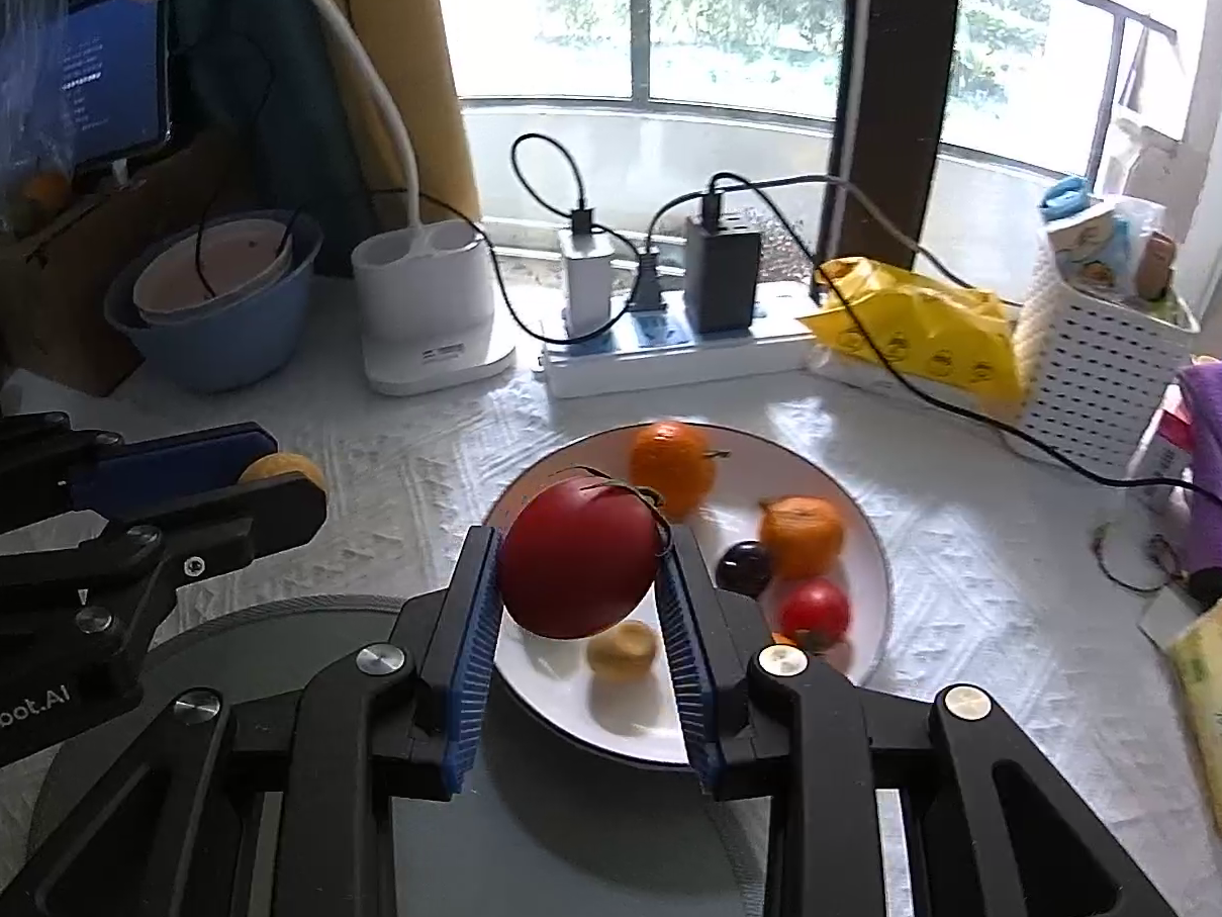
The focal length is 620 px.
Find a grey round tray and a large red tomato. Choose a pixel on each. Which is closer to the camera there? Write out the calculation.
Grey round tray: pixel (566, 882), depth: about 16.5 cm
Large red tomato: pixel (579, 572), depth: about 10.6 cm
Comparison: 10.6 < 16.5
Closer to the camera: large red tomato
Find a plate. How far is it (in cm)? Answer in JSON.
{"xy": [875, 578], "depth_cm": 23.3}
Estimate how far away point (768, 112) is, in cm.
46.0
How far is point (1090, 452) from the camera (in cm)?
27.8
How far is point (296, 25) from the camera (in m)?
0.340
